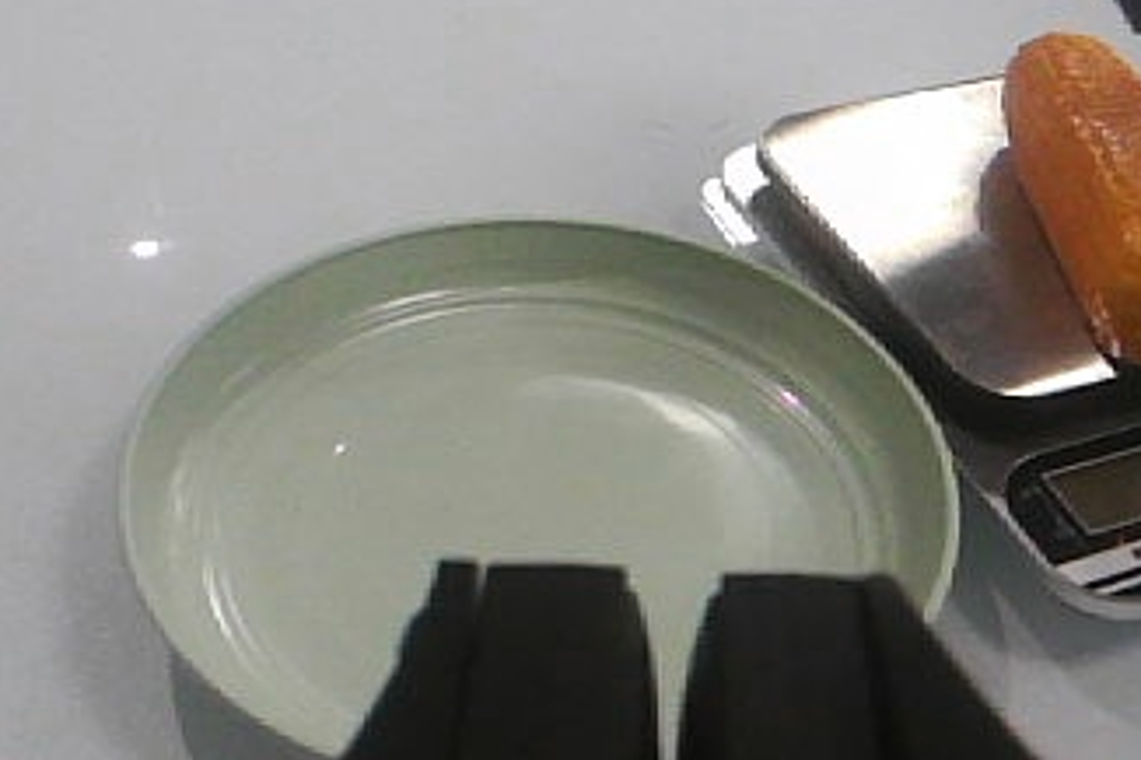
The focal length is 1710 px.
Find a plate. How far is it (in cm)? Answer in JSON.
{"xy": [502, 390], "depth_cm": 46.0}
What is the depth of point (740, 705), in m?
0.099
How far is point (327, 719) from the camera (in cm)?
36.4
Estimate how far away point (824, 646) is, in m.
0.105
